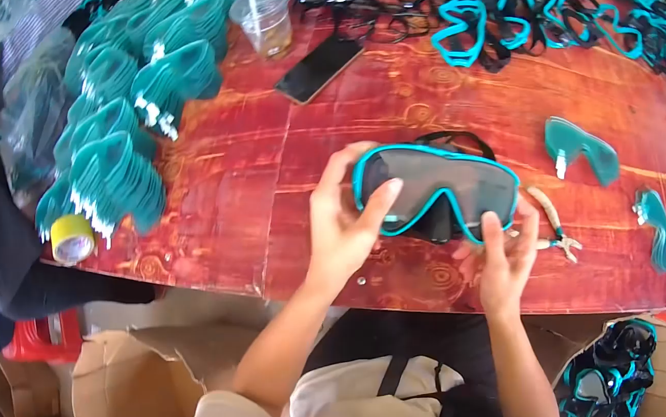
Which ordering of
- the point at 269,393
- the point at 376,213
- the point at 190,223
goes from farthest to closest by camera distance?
the point at 190,223, the point at 269,393, the point at 376,213

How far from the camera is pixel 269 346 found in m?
0.30

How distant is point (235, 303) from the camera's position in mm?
1077

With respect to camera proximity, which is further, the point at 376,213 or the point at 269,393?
the point at 269,393

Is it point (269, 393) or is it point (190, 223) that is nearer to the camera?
point (269, 393)

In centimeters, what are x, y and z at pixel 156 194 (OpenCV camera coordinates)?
(-28.1, -3.1, 44.5)

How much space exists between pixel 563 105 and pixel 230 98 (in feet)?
1.93

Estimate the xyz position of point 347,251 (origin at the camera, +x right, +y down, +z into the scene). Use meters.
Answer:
(0.012, 0.037, 0.271)

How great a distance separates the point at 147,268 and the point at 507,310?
20.26 inches

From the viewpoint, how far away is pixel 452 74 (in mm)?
472

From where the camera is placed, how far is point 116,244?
0.47 metres

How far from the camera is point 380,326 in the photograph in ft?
1.69

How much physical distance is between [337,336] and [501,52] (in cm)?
58.3

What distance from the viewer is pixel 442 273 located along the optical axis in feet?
1.27

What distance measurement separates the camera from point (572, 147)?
0.39 m

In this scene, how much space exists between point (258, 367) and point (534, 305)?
0.36 m

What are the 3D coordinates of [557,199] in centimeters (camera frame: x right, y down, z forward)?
(33.5, -2.4, 38.9)

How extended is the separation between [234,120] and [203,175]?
4.00 inches

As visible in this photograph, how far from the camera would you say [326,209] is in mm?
278

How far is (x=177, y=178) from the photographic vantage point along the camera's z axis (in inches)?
18.90

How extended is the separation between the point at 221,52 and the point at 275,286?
422 mm

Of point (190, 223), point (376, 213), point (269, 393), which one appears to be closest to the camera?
point (376, 213)
